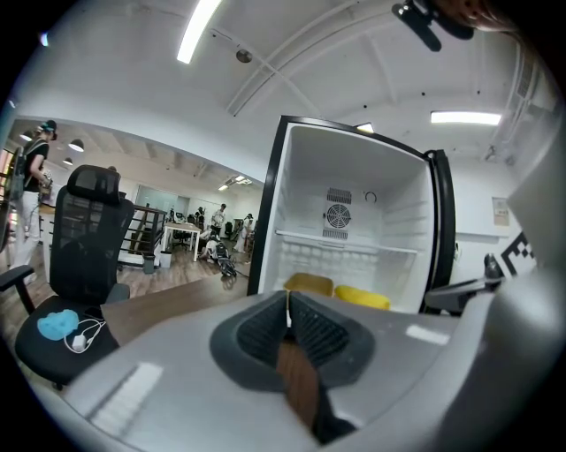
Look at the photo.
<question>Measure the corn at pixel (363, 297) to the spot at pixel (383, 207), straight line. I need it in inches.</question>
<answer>Approximately 13.5 inches.</answer>
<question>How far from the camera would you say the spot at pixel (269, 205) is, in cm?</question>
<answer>I'd say 24.7 centimetres.</answer>
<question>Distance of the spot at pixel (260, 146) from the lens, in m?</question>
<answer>3.145 metres from the camera.</answer>
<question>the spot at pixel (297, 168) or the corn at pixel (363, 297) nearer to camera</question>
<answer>The corn at pixel (363, 297).</answer>
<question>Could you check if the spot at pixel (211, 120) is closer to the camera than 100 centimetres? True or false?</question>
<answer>false</answer>
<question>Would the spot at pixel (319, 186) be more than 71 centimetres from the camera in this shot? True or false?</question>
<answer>false</answer>
